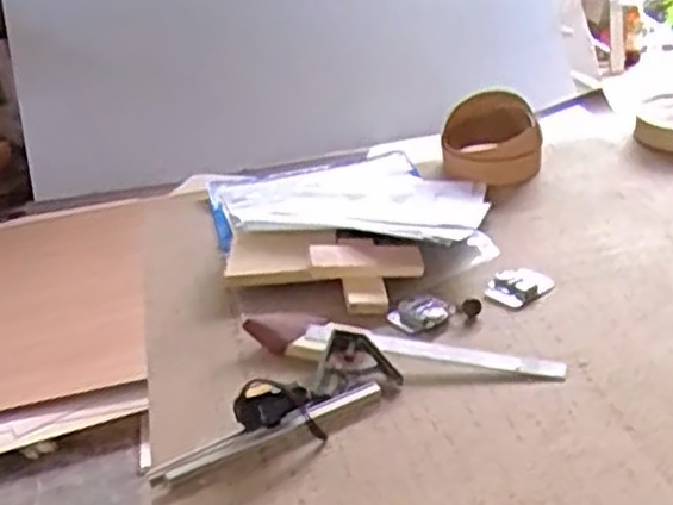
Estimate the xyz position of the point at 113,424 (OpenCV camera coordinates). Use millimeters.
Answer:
(-577, 446, 2315)

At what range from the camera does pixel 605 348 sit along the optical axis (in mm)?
1038

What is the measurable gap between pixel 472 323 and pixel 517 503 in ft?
1.07

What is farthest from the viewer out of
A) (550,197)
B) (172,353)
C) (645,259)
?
(550,197)

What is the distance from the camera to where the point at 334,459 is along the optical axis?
2.989 feet

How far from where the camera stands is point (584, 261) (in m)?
1.24

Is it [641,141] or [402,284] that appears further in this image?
[641,141]

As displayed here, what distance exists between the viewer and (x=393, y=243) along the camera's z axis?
1.25 m

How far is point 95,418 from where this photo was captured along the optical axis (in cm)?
229.9

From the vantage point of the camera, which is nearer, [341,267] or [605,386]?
[605,386]

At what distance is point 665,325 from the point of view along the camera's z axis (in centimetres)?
107.0

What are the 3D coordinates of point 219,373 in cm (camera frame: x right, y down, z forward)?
(-13.8, 14.3, 105.6)

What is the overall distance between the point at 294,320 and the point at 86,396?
4.576ft

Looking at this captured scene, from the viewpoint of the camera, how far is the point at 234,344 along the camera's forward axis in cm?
109.7

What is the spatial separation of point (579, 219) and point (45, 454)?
154.0 centimetres

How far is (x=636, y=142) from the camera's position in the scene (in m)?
1.60

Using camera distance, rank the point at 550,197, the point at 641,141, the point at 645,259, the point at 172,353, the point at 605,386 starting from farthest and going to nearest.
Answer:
the point at 641,141
the point at 550,197
the point at 645,259
the point at 172,353
the point at 605,386

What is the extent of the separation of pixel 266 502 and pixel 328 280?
39.8cm

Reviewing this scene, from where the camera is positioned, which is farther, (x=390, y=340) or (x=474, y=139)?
(x=474, y=139)

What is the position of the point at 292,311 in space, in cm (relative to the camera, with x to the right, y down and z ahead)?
(-5.8, 7.7, 116.2)

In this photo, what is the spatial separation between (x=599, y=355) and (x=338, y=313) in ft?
1.08

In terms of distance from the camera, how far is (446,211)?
1.37m

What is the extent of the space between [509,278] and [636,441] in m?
0.35
